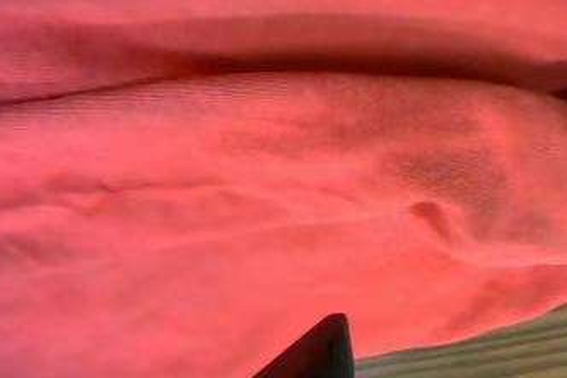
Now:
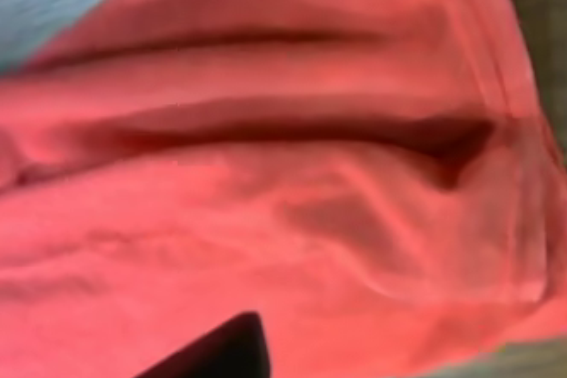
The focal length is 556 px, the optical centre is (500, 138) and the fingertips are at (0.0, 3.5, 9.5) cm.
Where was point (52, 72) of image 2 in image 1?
out of view
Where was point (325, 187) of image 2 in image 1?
[451, 135]
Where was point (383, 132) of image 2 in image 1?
[505, 73]
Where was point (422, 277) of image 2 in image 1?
[532, 244]
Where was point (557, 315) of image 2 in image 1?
out of view
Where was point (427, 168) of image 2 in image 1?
out of view
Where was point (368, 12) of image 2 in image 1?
out of view
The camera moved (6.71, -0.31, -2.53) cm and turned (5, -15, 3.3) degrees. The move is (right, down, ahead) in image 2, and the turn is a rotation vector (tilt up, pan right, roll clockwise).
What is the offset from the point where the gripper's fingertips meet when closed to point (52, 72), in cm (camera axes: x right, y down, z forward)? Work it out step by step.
Same point in image 1: out of view, so can't triangulate
Depth by eye ≈ 16.5 cm
Right of the camera ≈ -13.5 cm
Down from the camera ≈ -2.0 cm
From the fingertips = (right, down, depth) - fingertips = (-13.5, -2.0, 16.5) - (0.0, 3.5, 9.5) = (-13.5, -5.5, 7.0) cm
Between the fingers? no
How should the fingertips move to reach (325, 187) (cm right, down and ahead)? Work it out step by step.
Same point in image 1: (451, 135)
Lens distortion: small
Corrected for the turn = (451, 135) rotated by (-5, 15, -3.3) degrees = (599, 183)
Shift in x = 599 - 325 = 274 px
Pixels from centre = 599 - 500 = 99 px
Depth = (focal length × move right - pixels from centre × move ahead) / shift = (556 × 6.71 - 99 × (-2.53)) / 274 = (3730.76 - (-250.47)) / 274 = 3981.23 / 274 = 14.5 cm
Right of the camera = (x - centre x) × depth / focal length = (325 - 500) × 14.5 / 556 = -4.6 cm
Down from the camera = (y - centre y) × depth / focal length = (187 - 138) × 14.5 / 556 = 1.3 cm
From the fingertips = (right, down, depth) - fingertips = (-4.6, 1.3, 14.5) - (0.0, 3.5, 9.5) = (-4.6, -2.2, 5.0) cm
Between the fingers? no
